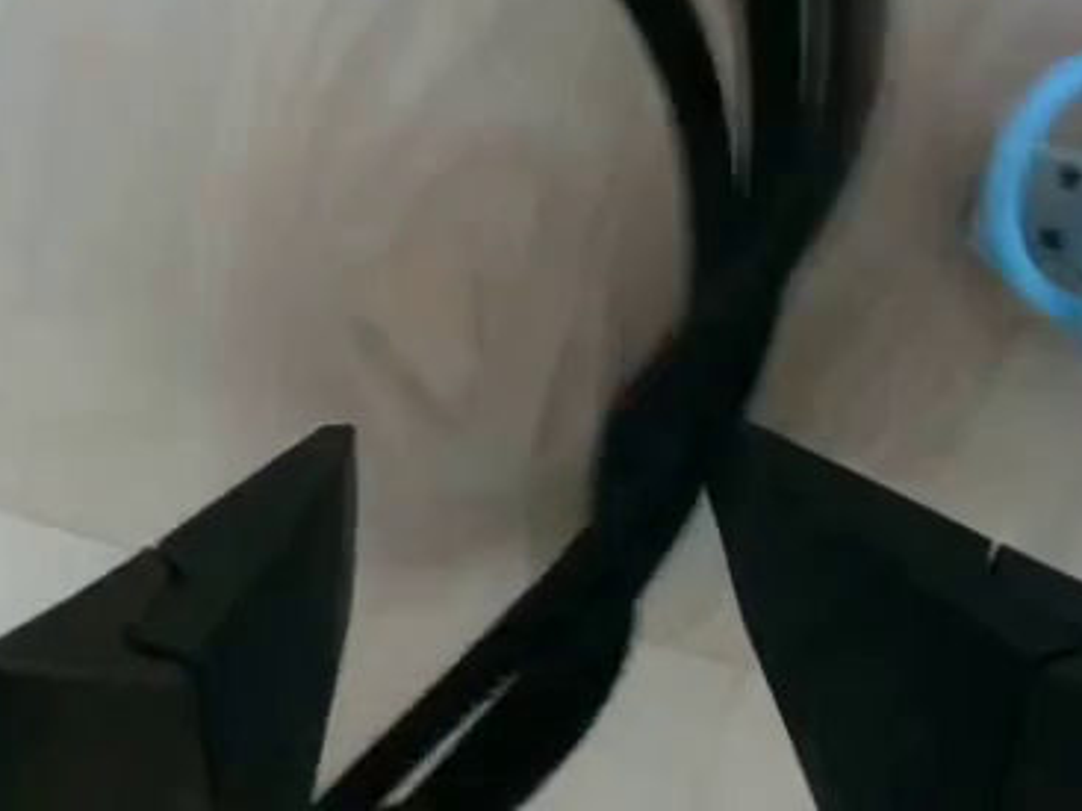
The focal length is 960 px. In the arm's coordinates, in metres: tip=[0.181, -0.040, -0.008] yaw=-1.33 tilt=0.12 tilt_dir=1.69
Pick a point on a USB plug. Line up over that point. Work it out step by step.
USB plug: at (1074, 207)
Spot straight below the gripper: (534, 425)
Offset right in the picture ≈ 0.054 m
Offset up in the picture ≈ 0.031 m
Picture right, in the arm's axes = (cos(yaw), sin(yaw)) = (cos(-1.33), sin(-1.33)) = (0.238, -0.971)
Picture up, in the arm's axes = (-sin(yaw), cos(yaw)) = (0.971, 0.238)
Move = offset right · picture right + offset up · picture up = 0.054 · (0.238, -0.971) + 0.031 · (0.971, 0.238) = (0.043, -0.045) m
Target = tip + move = (0.181, -0.040) + (0.043, -0.045) = (0.224, -0.085) m
Distance to move = √(0.043² + (-0.045)²) = 0.062 m
Lined up before moving (within 0.02 m)? 0.062 ≥ 0.02, so no
